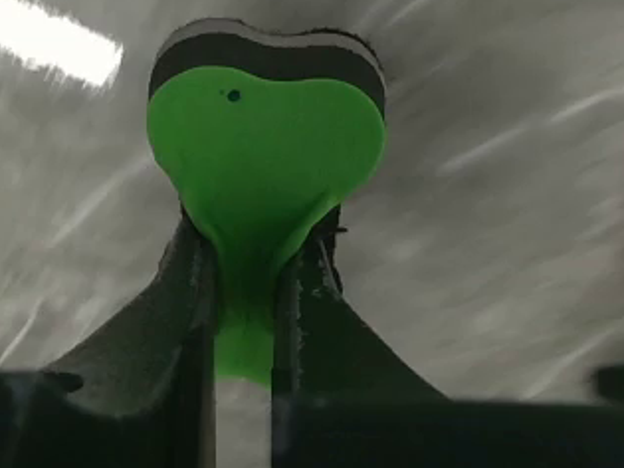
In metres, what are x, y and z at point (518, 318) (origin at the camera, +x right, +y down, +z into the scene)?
(0.060, 0.024, 0.231)

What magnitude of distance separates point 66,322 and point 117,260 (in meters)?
0.025

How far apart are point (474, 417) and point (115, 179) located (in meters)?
0.169

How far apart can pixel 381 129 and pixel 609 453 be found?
0.279 ft

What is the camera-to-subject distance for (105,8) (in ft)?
0.562

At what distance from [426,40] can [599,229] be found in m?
0.077

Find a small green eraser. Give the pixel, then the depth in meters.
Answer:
(260, 135), 0.115 meters

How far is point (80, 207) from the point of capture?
19.7 centimetres

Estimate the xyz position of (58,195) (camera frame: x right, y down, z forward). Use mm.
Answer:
(-64, -10, 194)

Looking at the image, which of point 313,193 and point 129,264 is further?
point 129,264

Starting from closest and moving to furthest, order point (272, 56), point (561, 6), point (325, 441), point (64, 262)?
point (325, 441) < point (272, 56) < point (561, 6) < point (64, 262)

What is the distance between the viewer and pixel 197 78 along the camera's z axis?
11.1 cm

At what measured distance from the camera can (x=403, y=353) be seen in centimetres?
23.3

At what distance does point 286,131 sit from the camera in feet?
0.379

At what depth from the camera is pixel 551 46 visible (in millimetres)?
189

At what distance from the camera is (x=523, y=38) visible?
0.612ft

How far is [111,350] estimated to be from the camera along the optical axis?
0.088 m

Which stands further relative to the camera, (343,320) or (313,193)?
(313,193)
